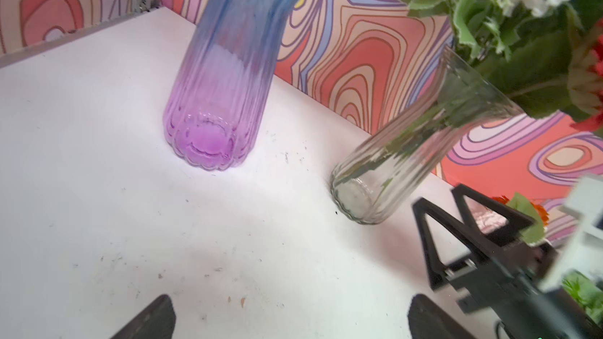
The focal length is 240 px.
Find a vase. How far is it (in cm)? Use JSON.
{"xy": [379, 174], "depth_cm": 31.0}
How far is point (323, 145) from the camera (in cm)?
43.6
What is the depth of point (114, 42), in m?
0.341
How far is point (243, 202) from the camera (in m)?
0.283
